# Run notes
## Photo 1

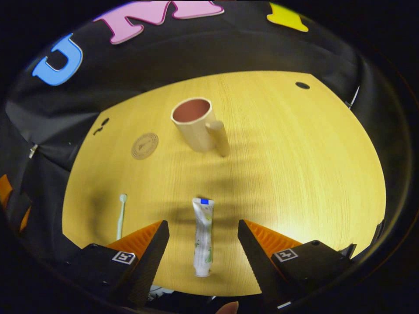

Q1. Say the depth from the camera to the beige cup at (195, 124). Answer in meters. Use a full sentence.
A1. Along the camera's viewing axis, the beige cup at (195, 124) is 0.215 m out.

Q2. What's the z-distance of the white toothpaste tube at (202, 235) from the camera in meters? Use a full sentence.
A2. The picture puts the white toothpaste tube at (202, 235) at a depth of 0.192 m.

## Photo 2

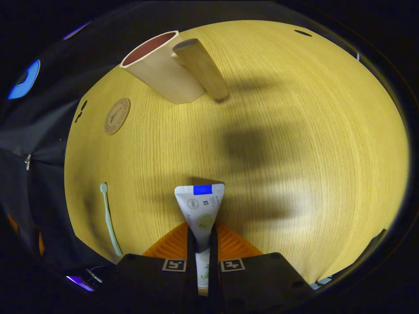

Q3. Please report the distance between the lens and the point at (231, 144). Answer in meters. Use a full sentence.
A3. Along the camera's viewing axis, the point at (231, 144) is 0.144 m out.

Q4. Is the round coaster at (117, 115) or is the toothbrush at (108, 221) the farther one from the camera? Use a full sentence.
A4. Of the round coaster at (117, 115) and the toothbrush at (108, 221), the more distant from the viewpoint is the round coaster.

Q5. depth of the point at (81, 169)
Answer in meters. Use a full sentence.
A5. The camera is separated from the point at (81, 169) by 0.276 m.

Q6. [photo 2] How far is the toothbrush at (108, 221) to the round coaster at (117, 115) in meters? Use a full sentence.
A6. The straight-line distance between the toothbrush at (108, 221) and the round coaster at (117, 115) is 0.242 m.

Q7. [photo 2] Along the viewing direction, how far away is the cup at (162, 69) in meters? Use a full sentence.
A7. The camera depth at the cup at (162, 69) is 0.105 m.

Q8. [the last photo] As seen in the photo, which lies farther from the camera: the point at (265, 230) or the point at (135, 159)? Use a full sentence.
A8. Measured from the camera, the farther of the point at (265, 230) and the point at (135, 159) is the point at (135, 159).

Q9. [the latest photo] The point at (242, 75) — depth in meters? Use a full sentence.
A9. The point at (242, 75) appears at a camera distance of 0.158 m.

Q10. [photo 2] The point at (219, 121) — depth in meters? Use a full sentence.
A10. Measured from the camera, the point at (219, 121) is 0.155 m away.

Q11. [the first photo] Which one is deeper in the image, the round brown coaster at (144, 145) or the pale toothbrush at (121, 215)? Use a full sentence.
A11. Of the pair the pale toothbrush at (121, 215) and the round brown coaster at (144, 145), the one farther out is the round brown coaster.

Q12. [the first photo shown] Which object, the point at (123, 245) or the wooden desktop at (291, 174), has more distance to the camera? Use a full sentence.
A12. Between the point at (123, 245) and the wooden desktop at (291, 174), the more distant from the lens is the wooden desktop at (291, 174).

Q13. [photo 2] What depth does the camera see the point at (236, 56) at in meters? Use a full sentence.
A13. Looking through the camera, the point at (236, 56) is about 0.171 m away.

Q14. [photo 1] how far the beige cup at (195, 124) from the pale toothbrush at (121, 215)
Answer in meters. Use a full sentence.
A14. The Euclidean distance from the beige cup at (195, 124) to the pale toothbrush at (121, 215) measures 0.282 m.

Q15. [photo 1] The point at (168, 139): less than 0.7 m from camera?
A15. yes

